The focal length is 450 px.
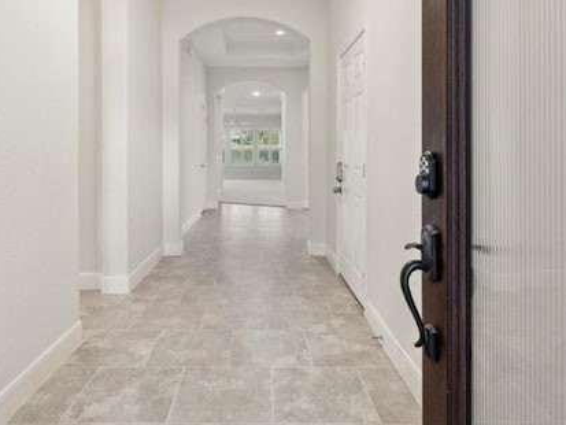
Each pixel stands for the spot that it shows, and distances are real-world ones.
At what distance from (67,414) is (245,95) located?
41.7ft

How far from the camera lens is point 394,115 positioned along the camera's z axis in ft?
8.41

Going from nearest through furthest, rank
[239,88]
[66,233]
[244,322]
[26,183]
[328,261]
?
[26,183], [66,233], [244,322], [328,261], [239,88]

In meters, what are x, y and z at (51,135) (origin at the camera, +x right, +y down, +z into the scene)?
(-1.25, -0.42, 2.31)

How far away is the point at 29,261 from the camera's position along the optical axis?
215 centimetres

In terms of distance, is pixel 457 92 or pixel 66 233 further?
pixel 66 233

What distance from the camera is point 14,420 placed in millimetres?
2009

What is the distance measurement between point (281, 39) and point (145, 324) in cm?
604

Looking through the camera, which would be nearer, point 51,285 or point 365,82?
point 51,285

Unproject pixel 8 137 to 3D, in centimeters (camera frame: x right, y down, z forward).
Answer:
(-124, -34, 192)

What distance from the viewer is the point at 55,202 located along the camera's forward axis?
2396 mm

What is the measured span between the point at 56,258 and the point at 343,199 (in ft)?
8.71

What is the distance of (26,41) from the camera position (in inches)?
79.9

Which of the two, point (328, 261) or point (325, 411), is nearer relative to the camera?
point (325, 411)

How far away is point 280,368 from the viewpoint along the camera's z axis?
256 centimetres

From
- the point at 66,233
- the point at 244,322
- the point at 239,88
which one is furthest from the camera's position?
the point at 239,88

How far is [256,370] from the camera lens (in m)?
2.51

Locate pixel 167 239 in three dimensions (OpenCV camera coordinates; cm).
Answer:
(-137, 31, 527)

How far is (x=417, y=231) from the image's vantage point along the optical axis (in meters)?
2.22

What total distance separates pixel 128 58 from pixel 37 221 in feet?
6.45

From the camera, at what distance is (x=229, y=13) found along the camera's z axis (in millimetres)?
4822

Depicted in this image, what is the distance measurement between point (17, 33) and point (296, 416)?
217 cm

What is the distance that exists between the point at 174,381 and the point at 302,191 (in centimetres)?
751
